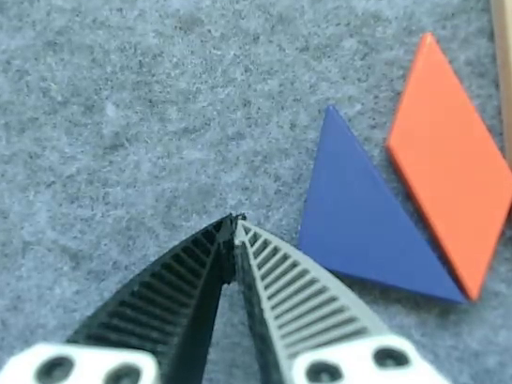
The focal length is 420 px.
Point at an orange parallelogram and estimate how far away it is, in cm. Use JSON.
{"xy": [448, 159], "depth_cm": 11.5}
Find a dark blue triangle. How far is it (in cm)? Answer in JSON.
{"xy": [356, 231], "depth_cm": 11.7}
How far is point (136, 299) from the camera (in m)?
0.093
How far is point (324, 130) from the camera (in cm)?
12.1
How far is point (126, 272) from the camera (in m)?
0.136
